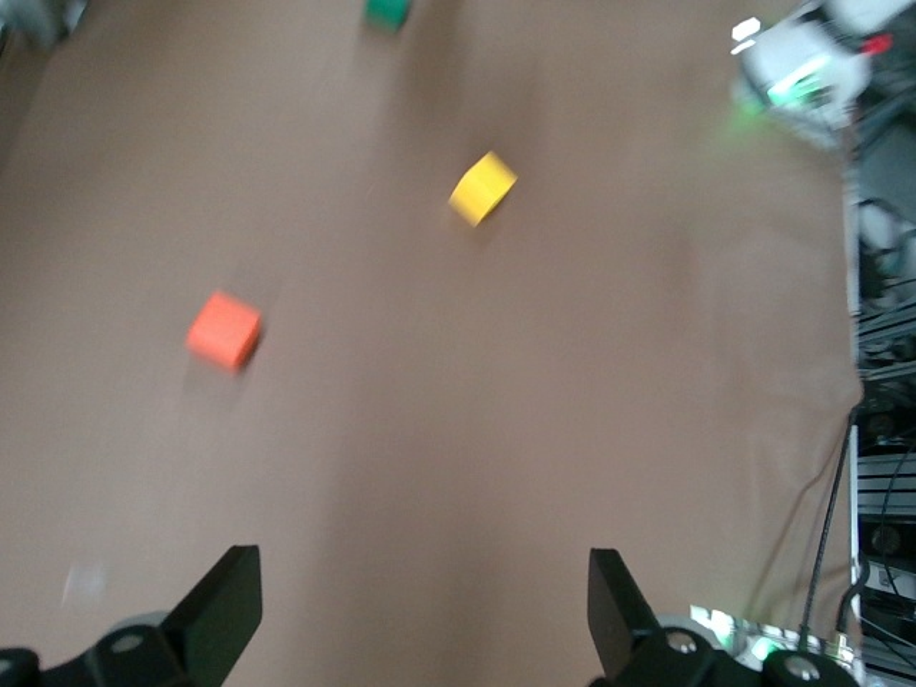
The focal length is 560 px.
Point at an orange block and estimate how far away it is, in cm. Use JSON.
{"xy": [223, 332], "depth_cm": 53.0}
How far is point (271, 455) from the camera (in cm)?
55.9
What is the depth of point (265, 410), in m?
0.568
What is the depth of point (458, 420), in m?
0.635
